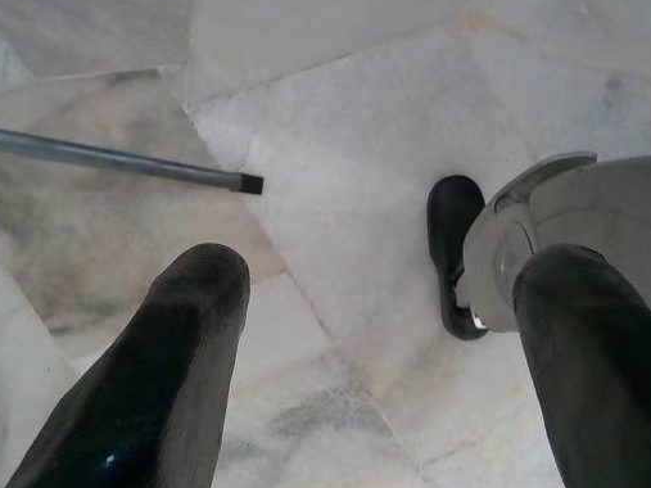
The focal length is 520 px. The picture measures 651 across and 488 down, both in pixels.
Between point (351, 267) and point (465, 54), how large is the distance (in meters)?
0.272

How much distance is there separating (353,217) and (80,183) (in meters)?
0.326

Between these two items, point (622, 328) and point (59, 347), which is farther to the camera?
point (59, 347)

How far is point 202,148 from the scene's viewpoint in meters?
0.607

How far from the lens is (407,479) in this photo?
24.08 inches

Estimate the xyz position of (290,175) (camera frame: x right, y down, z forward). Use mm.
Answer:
(-39, -79, 601)

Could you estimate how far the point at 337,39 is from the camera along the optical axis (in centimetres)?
58.7

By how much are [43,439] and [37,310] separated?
0.663m

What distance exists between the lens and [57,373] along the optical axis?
2.102 feet

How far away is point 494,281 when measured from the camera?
293 millimetres

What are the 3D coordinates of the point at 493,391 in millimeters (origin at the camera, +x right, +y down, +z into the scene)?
(197, 172, 595)

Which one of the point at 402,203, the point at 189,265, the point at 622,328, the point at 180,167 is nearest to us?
the point at 622,328

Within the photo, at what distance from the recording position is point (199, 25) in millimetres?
598

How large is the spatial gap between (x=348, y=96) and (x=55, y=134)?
348mm

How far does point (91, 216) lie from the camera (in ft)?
2.041

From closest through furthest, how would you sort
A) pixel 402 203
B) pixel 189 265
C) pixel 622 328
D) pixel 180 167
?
pixel 622 328 < pixel 189 265 < pixel 180 167 < pixel 402 203

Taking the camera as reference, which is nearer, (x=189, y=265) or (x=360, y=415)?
(x=189, y=265)

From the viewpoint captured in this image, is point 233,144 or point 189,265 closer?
point 189,265

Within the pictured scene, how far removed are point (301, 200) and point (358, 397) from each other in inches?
9.50

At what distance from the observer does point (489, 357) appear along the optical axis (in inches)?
23.34

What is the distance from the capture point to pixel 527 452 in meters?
0.596

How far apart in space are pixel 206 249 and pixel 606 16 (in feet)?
2.037

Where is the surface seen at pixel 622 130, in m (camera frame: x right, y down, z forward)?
(0.332, -0.127, 0.567)
